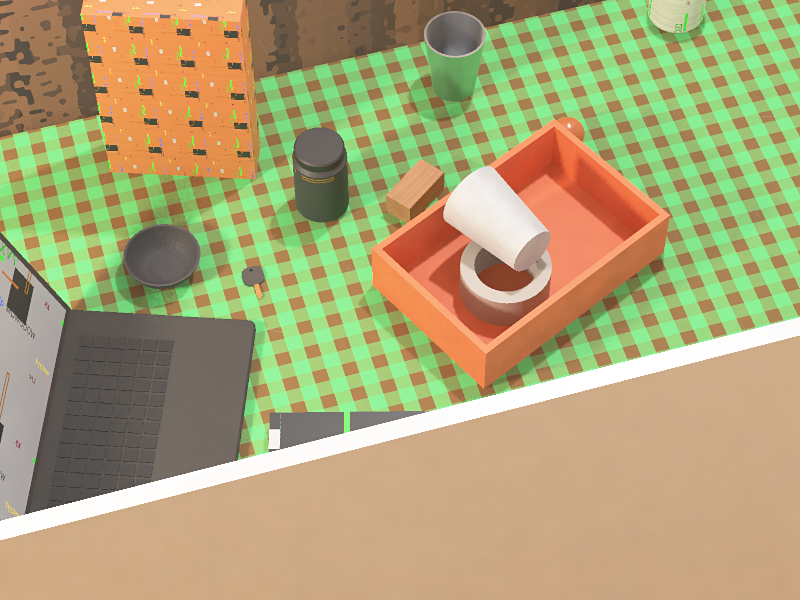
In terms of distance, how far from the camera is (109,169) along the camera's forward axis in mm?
2670

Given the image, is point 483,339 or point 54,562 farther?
point 483,339

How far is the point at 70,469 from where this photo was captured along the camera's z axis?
7.895 feet

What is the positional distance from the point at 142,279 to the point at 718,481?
0.742 m

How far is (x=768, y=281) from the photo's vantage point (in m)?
2.565

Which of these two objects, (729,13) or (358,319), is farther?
(729,13)

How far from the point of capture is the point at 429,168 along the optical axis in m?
2.624

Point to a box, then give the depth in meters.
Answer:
(174,86), 2.520 meters

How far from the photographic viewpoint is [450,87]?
270.2cm

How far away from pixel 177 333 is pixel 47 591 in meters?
0.511

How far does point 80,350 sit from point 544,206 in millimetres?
600

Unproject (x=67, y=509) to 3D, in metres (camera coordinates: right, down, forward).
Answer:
(-0.313, 0.197, 1.986)

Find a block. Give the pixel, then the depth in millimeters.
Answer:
(415,191), 2604 millimeters

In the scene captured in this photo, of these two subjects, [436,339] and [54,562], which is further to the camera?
[436,339]

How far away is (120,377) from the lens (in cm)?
247.7

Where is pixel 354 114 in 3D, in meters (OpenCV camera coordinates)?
(-0.059, -0.239, 2.719)

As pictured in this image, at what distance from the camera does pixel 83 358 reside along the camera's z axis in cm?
249.1

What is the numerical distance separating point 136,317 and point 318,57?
76.0 centimetres

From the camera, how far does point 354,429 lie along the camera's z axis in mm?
2421
